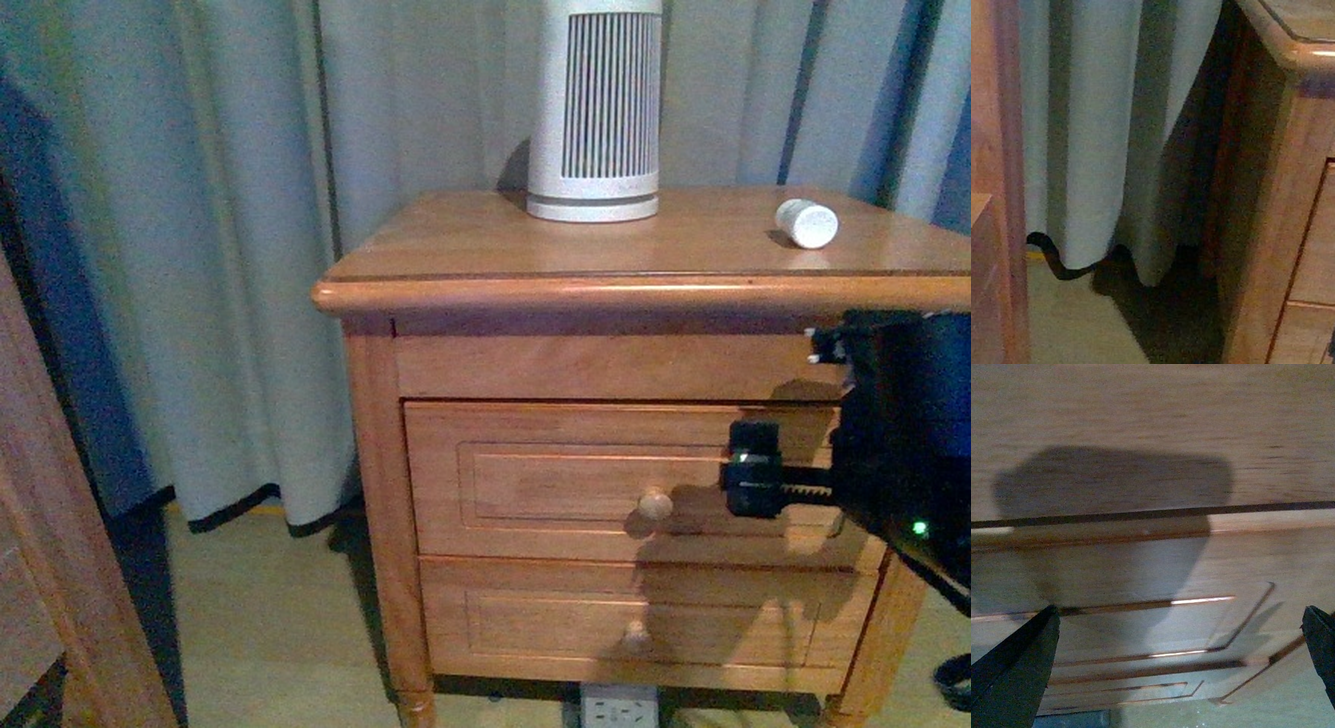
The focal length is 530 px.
The depth of the spot at pixel (1274, 217) is 47 centimeters.
Of the nightstand at (1296, 163) and the spot at pixel (1284, 307), nearest the camera position is the nightstand at (1296, 163).
Seen from the camera, the spot at pixel (1039, 198) lies at a depth of 89 centimeters.
